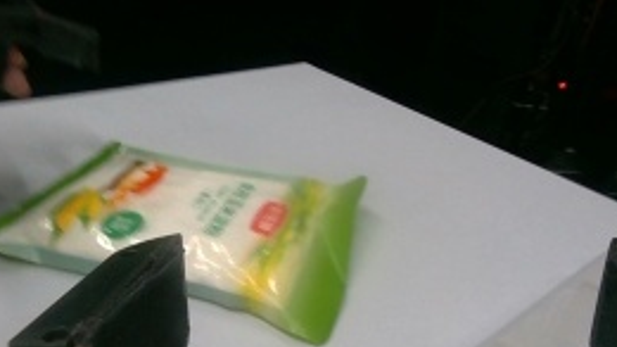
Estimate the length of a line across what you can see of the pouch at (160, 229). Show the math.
Physical span: about 22.1 cm
Opposite edges: (22, 205), (349, 263)
Span in the image = sqrt((349 - 22)^2 + (263 - 205)^2) = 332 px
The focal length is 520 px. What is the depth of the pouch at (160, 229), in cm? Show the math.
Depth = focal length * physical span / span in the image = 520 * 22.1 / 332 = 34.6 cm
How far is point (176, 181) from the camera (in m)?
0.36
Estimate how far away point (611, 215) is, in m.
0.46
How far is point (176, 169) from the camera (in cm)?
38.0
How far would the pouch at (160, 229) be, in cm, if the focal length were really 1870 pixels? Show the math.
Depth = focal length * physical span / span in the image = 1870 * 22.1 / 332 = 124.5 cm
